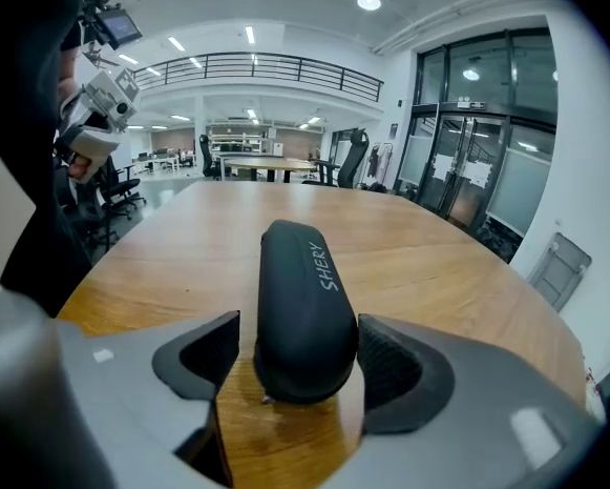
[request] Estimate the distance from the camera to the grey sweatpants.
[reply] not in frame
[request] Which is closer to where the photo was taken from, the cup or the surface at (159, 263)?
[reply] not in frame
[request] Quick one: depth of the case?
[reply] 104 mm
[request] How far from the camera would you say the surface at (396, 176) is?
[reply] 3591 mm
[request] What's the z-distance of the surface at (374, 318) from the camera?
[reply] 94 mm
